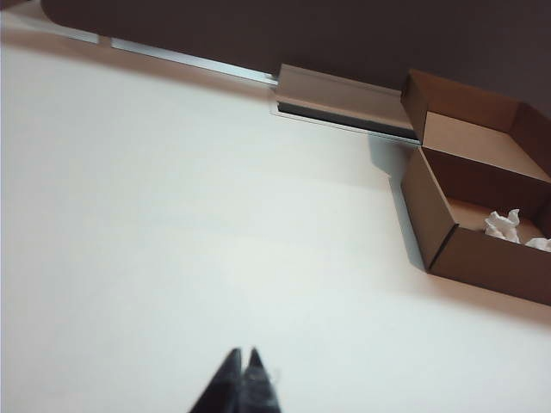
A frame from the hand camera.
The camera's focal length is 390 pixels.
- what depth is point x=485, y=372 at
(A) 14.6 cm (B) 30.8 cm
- B
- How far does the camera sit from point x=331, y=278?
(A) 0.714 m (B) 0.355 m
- B
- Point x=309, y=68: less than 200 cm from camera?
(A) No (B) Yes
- B
